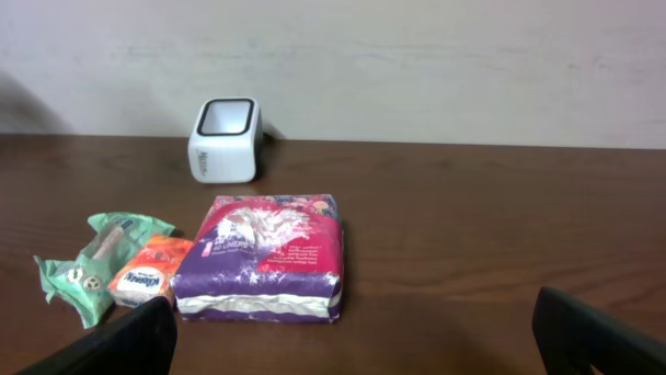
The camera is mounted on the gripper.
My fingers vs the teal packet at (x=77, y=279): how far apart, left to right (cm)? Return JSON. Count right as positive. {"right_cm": -22.3}
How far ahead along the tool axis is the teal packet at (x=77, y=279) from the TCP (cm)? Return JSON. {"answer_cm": 16.1}
